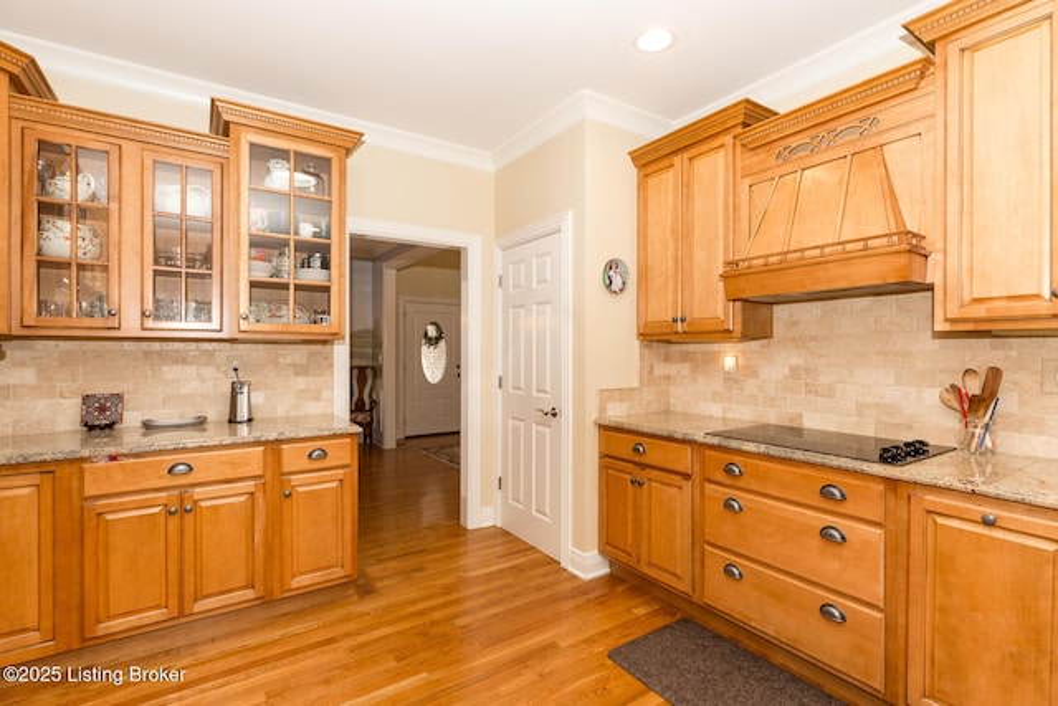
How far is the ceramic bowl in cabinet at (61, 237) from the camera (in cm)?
236.7
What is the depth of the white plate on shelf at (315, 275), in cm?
290.0
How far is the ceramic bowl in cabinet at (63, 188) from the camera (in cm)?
237.3
